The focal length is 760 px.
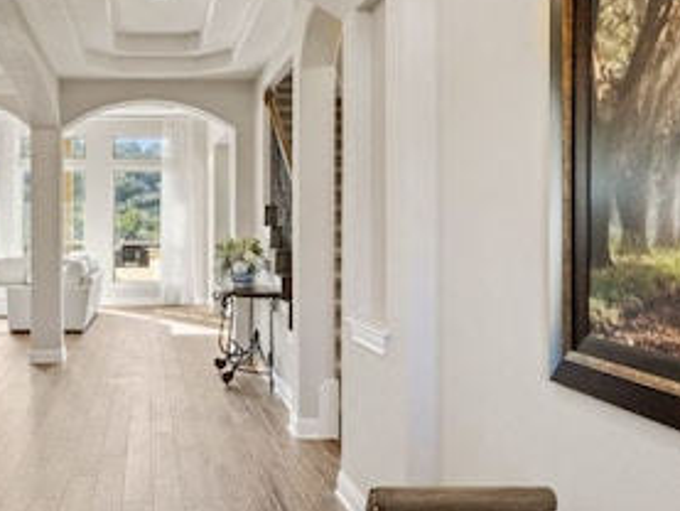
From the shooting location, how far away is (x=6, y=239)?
35.5 ft

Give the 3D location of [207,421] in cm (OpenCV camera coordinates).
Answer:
(-91, 112, 506)

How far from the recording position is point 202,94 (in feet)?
25.1

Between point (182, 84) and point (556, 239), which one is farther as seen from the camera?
point (182, 84)

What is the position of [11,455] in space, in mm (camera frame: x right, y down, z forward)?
(-1856, 1144, 4033)

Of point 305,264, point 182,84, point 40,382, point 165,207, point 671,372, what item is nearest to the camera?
point 671,372

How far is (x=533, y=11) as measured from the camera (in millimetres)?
2290

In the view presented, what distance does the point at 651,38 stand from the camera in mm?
1755

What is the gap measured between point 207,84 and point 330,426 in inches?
164

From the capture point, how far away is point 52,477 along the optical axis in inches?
147

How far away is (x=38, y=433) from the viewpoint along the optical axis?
14.8 ft

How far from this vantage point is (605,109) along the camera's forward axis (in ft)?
6.28

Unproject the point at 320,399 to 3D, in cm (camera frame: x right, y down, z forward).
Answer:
(-15, 90, 486)

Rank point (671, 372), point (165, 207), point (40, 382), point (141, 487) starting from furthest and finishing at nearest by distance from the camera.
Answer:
1. point (165, 207)
2. point (40, 382)
3. point (141, 487)
4. point (671, 372)

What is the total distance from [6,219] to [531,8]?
1022 cm

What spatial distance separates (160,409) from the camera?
5.31m

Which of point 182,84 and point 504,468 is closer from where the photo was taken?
point 504,468

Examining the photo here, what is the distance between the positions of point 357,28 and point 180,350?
16.3 ft

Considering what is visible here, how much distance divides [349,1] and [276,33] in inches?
105

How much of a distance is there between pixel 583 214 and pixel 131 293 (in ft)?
34.7

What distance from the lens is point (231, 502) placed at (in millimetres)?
3603

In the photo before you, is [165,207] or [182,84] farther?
[165,207]

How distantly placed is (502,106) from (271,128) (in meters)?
4.77
